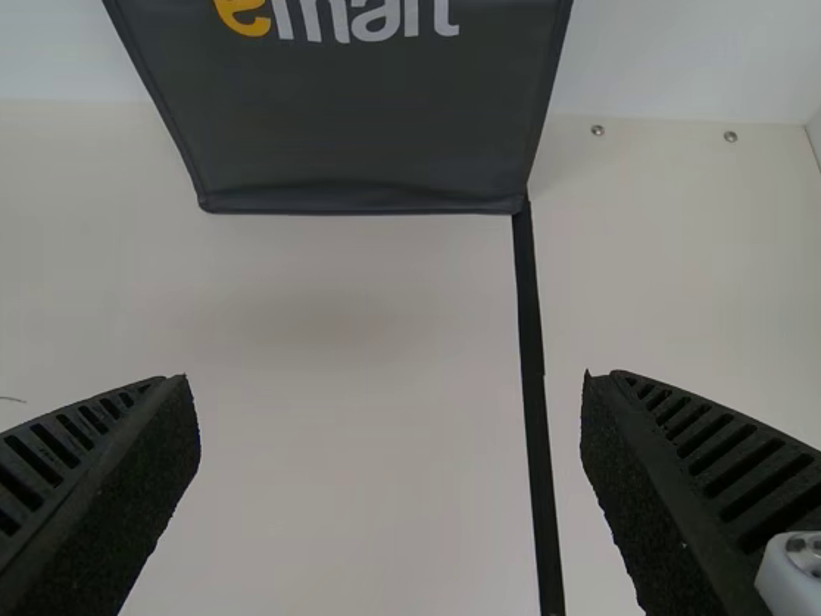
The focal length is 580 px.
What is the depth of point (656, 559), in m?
0.081
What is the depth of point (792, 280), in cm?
52.1
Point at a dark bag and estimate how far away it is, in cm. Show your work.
Location: (364, 133)
Endpoints: (156, 107), (548, 107)
Size in the image = 548 - 156 = 392 px
True size ≈ 29.1 cm
Distance = focal length × true size / size in the image = 580 × 29.1 / 392 = 43.1 cm
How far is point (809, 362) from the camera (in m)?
0.487
